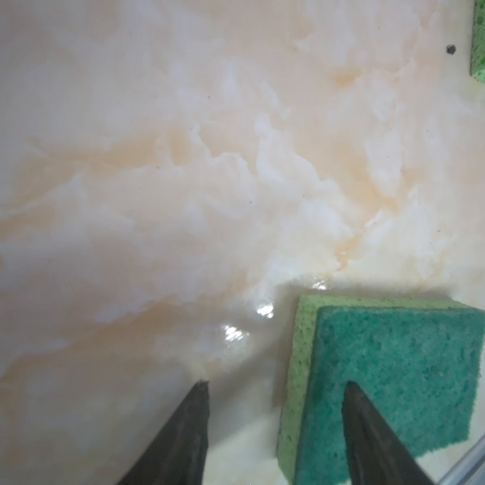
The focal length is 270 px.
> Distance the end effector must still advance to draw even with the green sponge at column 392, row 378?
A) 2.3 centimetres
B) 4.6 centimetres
A
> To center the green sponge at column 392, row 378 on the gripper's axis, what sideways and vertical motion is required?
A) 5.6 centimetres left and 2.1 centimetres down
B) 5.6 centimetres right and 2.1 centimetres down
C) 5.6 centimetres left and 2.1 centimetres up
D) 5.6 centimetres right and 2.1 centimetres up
B
